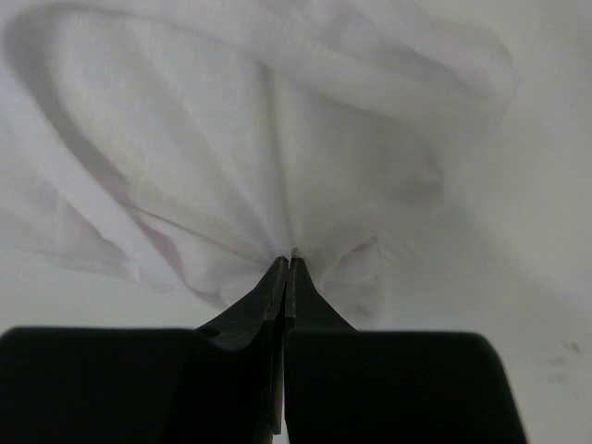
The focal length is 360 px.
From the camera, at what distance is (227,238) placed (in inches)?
6.07

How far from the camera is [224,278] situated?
162mm

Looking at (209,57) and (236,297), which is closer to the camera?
(209,57)

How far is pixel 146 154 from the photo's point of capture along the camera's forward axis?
142 millimetres

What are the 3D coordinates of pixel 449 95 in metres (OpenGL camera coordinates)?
(0.053, 0.045, -0.133)

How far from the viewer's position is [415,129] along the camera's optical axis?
0.138 meters

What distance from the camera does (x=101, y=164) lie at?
14.3 centimetres

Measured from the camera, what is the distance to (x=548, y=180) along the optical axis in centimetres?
15.0

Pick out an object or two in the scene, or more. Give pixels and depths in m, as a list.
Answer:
- cloth (278, 157): 0.142 m

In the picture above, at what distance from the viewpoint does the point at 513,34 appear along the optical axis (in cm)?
12.6

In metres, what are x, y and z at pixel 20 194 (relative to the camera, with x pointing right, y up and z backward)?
(-0.115, 0.010, -0.145)

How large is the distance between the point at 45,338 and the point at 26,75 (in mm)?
136

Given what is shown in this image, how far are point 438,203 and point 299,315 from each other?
91 millimetres

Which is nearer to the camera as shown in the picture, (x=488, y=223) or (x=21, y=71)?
(x=21, y=71)

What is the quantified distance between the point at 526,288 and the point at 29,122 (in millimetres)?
224

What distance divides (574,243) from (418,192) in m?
0.081

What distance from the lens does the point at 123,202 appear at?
0.488 ft
